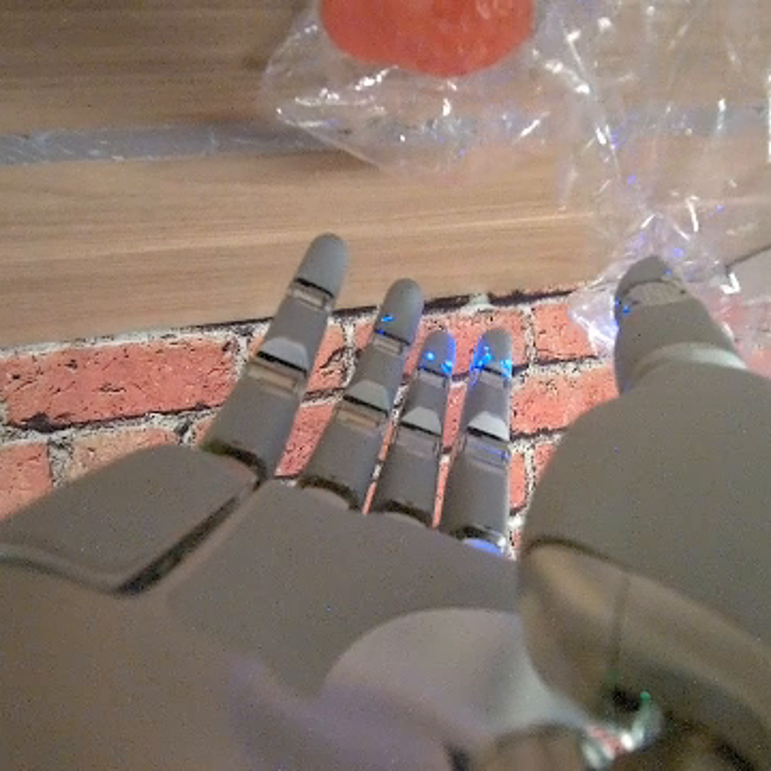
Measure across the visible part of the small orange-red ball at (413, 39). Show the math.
True size ≈ 6.4 cm
Endpoints: (330, 39), (527, 39)
Size in pixels = 527 - 330 = 197 px
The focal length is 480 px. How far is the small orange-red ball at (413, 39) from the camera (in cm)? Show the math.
Distance from the camera = focal length · true size / size in pixels = 480 · 6.4 / 197 = 15.6 cm
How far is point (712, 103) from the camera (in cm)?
21.3
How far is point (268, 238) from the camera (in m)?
0.278
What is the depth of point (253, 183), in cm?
21.6
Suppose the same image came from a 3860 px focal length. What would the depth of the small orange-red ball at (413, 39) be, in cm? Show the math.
Distance from the camera = focal length · true size / size in pixels = 3860 · 6.4 / 197 = 125.4 cm
